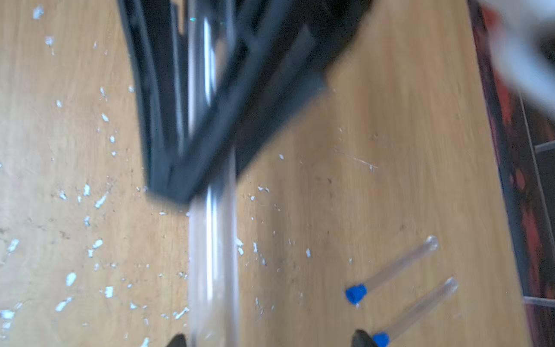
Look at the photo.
Along the camera's viewing axis, the surface at [459, 117] is 504 millimeters out.
In the real scene, the surface at [14, 264] and the surface at [372, 285] are separated by 342 millimeters, point to point.
Checking the surface at [413, 248] against the surface at [14, 264], the one with less depth is the surface at [14, 264].
In this image, the depth of the surface at [438, 80] is roughly 501 millimeters.
